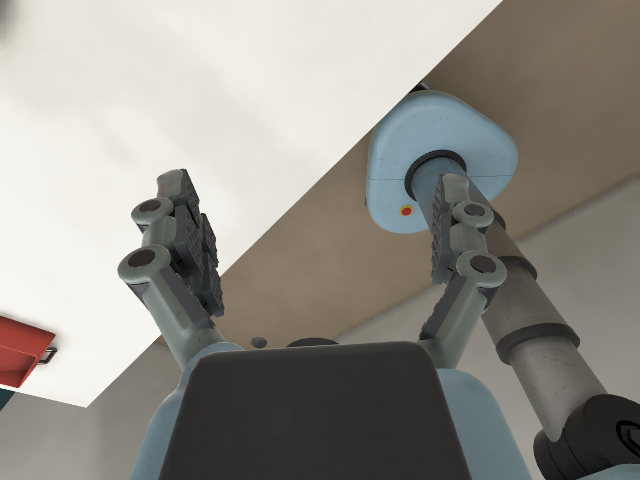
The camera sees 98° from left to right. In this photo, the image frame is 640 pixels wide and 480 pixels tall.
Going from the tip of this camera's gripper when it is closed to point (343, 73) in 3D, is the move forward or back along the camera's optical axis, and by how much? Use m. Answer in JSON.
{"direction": "forward", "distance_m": 0.173}

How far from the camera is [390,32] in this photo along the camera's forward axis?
0.292 metres

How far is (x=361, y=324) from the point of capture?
77.76 inches

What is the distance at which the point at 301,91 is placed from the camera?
33.0cm

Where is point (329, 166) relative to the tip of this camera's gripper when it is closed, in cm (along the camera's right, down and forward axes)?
(1.5, -8.1, 24.8)

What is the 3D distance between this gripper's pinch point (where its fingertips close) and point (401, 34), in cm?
25.9

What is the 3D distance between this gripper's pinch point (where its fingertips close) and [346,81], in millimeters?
243

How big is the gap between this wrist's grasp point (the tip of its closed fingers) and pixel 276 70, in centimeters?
24.7

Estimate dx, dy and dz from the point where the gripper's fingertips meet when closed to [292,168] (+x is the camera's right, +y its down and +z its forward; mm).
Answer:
(-38, -79, 251)

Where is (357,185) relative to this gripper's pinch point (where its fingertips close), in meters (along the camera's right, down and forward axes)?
(0.168, -0.221, 1.105)

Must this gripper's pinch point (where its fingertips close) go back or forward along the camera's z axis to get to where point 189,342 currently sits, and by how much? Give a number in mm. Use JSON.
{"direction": "back", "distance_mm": 76}

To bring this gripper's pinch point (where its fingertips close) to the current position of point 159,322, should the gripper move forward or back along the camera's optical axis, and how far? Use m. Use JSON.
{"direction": "back", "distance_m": 0.068}

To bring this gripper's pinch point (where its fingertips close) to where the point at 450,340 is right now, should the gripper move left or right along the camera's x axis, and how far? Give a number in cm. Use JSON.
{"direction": "right", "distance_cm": 3.7}

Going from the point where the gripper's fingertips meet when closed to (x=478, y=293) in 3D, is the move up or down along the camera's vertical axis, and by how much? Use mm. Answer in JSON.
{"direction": "down", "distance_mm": 39}

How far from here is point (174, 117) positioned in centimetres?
35.2

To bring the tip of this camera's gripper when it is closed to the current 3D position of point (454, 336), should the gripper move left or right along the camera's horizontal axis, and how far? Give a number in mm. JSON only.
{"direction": "right", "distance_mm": 39}

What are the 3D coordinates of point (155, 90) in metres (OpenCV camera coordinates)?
(-0.195, -0.177, 0.332)

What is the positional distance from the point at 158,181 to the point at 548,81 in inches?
51.92

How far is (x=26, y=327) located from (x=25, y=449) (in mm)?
1491

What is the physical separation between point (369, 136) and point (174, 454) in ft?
3.863
